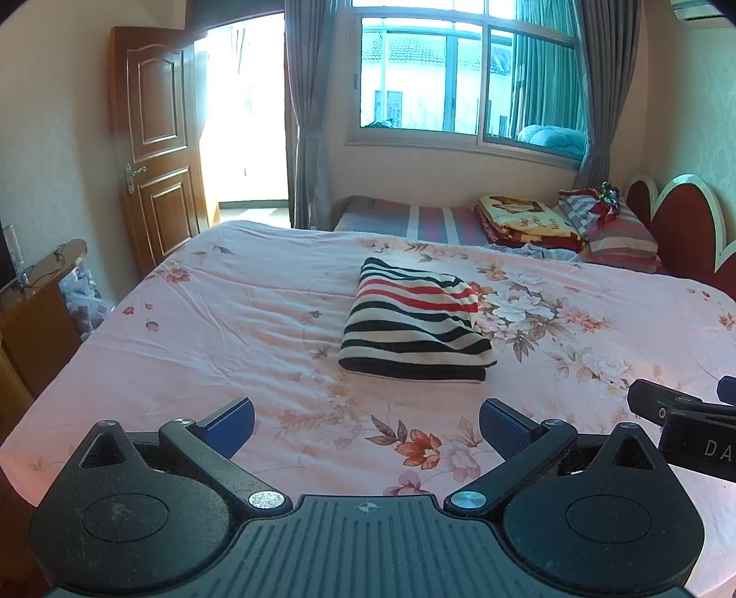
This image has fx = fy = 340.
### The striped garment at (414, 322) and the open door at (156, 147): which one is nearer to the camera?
The nearer one is the striped garment.

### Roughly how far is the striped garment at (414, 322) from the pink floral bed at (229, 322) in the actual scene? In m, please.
About 0.30 m apart.

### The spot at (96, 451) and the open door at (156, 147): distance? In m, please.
I'd say 2.28 m.

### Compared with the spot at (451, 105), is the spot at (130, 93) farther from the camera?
No

